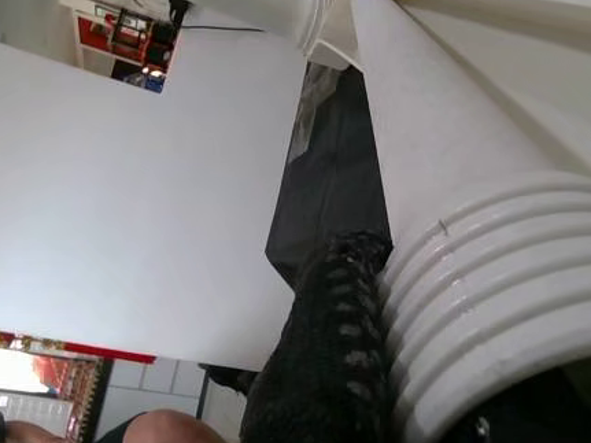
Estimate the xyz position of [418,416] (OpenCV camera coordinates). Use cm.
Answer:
(1.3, 2.1, 6.0)

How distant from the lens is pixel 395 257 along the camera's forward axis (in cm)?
7.3

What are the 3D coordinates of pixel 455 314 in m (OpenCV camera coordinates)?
(0.018, 0.010, 0.061)

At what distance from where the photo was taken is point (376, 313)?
67 mm

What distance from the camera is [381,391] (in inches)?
2.30

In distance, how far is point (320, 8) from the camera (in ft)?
1.430

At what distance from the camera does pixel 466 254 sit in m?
0.064

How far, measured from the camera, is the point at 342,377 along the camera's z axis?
5.8 centimetres

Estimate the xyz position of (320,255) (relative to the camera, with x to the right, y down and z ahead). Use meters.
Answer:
(0.003, 0.005, 0.078)

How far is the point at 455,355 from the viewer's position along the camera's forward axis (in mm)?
59

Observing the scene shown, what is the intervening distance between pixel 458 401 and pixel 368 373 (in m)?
0.010

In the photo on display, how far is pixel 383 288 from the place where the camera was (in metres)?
0.072

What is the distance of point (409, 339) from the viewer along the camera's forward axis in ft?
0.206
